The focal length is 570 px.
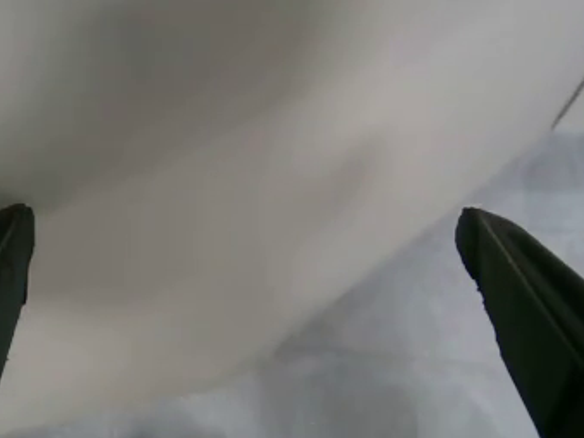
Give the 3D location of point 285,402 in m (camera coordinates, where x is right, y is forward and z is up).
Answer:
(-0.010, 0.673, -0.220)

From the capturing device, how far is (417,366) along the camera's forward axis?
0.654 metres

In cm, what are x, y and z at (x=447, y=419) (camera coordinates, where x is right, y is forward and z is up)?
(16.5, 63.4, -21.8)

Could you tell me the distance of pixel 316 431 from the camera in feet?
2.156

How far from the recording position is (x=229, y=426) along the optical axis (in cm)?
68.0

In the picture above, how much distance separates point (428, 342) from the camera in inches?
25.95

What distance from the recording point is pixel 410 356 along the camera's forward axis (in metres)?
0.658

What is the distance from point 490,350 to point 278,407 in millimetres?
246

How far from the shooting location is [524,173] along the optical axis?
689 mm

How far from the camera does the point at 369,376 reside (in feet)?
2.169

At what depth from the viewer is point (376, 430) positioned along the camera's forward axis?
0.645 meters

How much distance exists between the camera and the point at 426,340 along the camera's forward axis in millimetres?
659

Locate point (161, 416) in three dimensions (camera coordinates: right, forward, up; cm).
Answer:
(-16.9, 70.0, -25.4)
